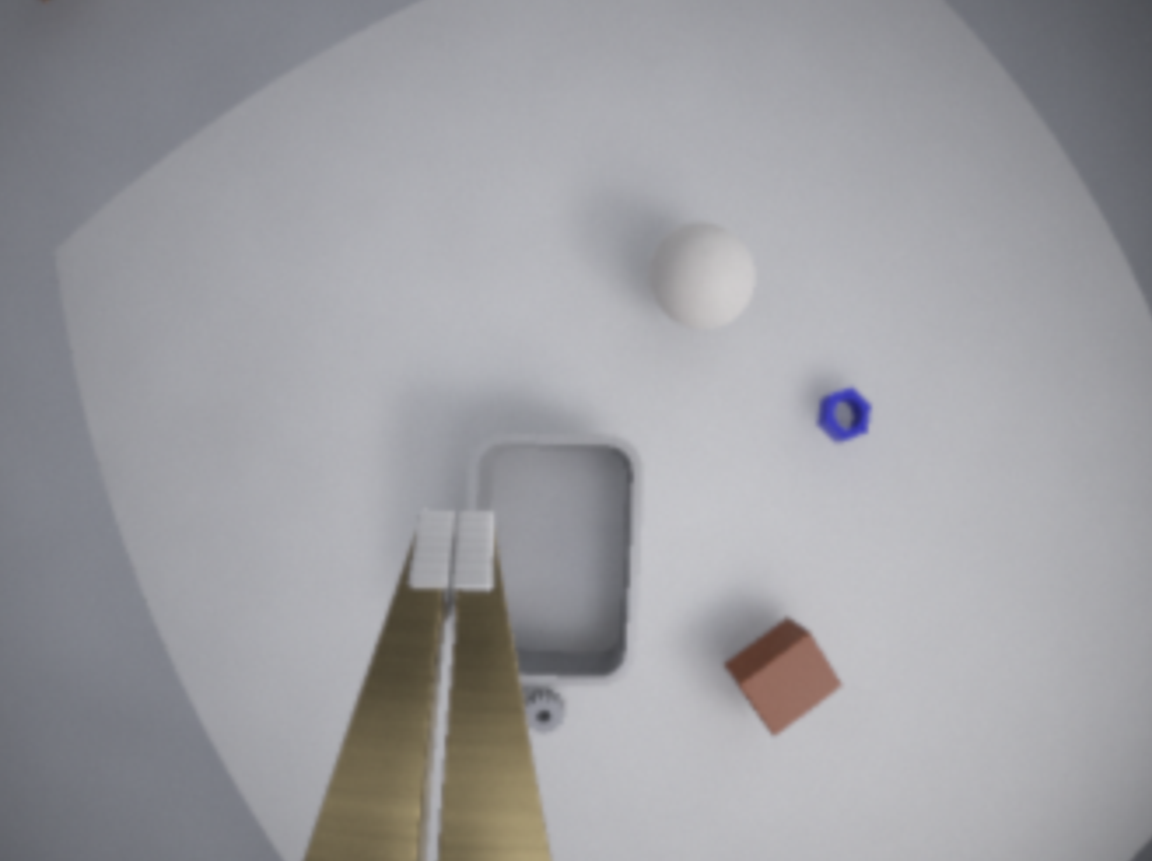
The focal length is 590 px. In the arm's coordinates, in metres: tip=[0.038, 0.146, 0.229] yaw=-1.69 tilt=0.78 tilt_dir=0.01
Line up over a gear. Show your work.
Gear: at (544, 701)
Where the gripper would land if lowered vertically: (537, 500)
Error right in the picture ≈ 0.007 m
Error up in the picture ≈ -0.127 m
Picture right, in the arm's axes = (cos(yaw), sin(yaw)) = (cos(-1.69), sin(-1.69)) = (-0.119, -0.993)
Picture up, in the arm's axes = (-sin(yaw), cos(yaw)) = (0.993, -0.119)
Move = error right * picture right + error up * picture up = 0.007 * (-0.119, -0.993) + (-0.127) * (0.993, -0.119) = (-0.127, 0.008) m
Goal = tip + move = (0.038, 0.146) + (-0.127, 0.008) = (-0.089, 0.154) m
Distance to move = sqrt((-0.127)^2 + 0.008^2) = 0.127 m
Lined up already (within 0.02 m)? 0.127 >= 0.02, so no
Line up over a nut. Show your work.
Nut: at (856, 414)
Where the gripper would land if lowered vertically: (537, 500)
Error right in the picture ≈ 0.213 m
Error up in the picture ≈ 0.052 m
Picture right, in the arm's axes = (cos(yaw), sin(yaw)) = (cos(-1.69), sin(-1.69)) = (-0.119, -0.993)
Picture up, in the arm's axes = (-sin(yaw), cos(yaw)) = (0.993, -0.119)
Move = error right * picture right + error up * picture up = 0.213 * (-0.119, -0.993) + 0.052 * (0.993, -0.119) = (0.026, -0.218) m
Goal = tip + move = (0.038, 0.146) + (0.026, -0.218) = (0.064, -0.072) m
Distance to move = sqrt(0.026^2 + (-0.218)^2) = 0.220 m
Lined up already (within 0.02 m)? 0.220 >= 0.02, so no
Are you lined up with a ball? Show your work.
Ball: at (702, 274)
Where the gripper would land if lowered vertically: (537, 500)
Error right in the picture ≈ 0.098 m
Error up in the picture ≈ 0.126 m
Picture right, in the arm's axes = (cos(yaw), sin(yaw)) = (cos(-1.69), sin(-1.69)) = (-0.119, -0.993)
Picture up, in the arm's axes = (-sin(yaw), cos(yaw)) = (0.993, -0.119)
Move = error right * picture right + error up * picture up = 0.098 * (-0.119, -0.993) + 0.126 * (0.993, -0.119) = (0.113, -0.112) m
Goal = tip + move = (0.038, 0.146) + (0.113, -0.112) = (0.151, 0.034) m
Distance to move = sqrt(0.113^2 + (-0.112)^2) = 0.159 m
Lined up (within 0.02 m)? 0.159 >= 0.02, so no
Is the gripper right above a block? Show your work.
Block: at (782, 673)
Where the gripper would land if lowered vertically: (537, 500)
Error right in the picture ≈ 0.150 m
Error up in the picture ≈ -0.105 m
Picture right, in the arm's axes = (cos(yaw), sin(yaw)) = (cos(-1.69), sin(-1.69)) = (-0.119, -0.993)
Picture up, in the arm's axes = (-sin(yaw), cos(yaw)) = (0.993, -0.119)
Move = error right * picture right + error up * picture up = 0.150 * (-0.119, -0.993) + (-0.105) * (0.993, -0.119) = (-0.122, -0.136) m
Goal = tip + move = (0.038, 0.146) + (-0.122, -0.136) = (-0.084, 0.010) m
Distance to move = sqrt((-0.122)^2 + (-0.136)^2) = 0.183 m
Lined up (within 0.02 m)? 0.183 >= 0.02, so no
